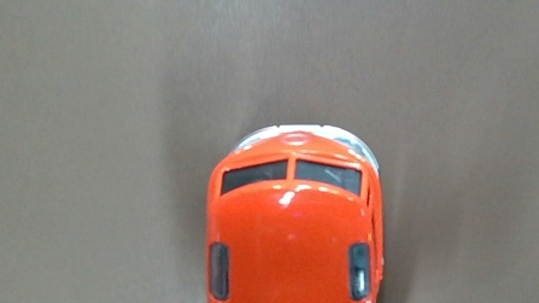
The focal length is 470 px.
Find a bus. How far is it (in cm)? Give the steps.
Pixel: (294, 256)
Opposite edges: (208, 292), (378, 292)
Apparent size = 378 - 208 = 170 px
Real size ≈ 4.3 cm
Depth = focal length * real size / apparent size = 470 * 4.3 / 170 = 11.9 cm
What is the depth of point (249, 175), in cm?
11.5
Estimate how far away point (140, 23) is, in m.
0.150
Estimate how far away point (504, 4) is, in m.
0.153
